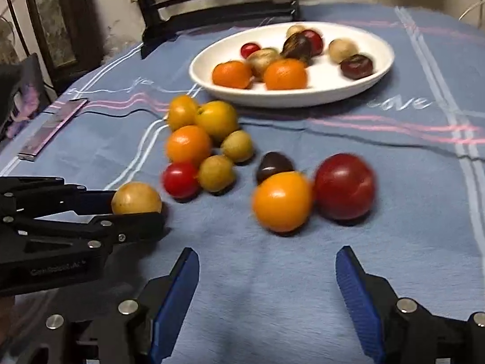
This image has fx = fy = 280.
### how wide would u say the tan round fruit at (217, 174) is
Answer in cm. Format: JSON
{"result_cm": 2.9}

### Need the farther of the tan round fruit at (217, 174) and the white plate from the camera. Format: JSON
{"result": "white plate"}

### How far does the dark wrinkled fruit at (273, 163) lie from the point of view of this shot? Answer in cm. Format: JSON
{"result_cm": 19.1}

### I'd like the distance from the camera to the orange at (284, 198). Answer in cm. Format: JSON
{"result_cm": 15.9}

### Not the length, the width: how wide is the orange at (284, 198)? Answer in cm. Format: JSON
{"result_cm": 3.7}

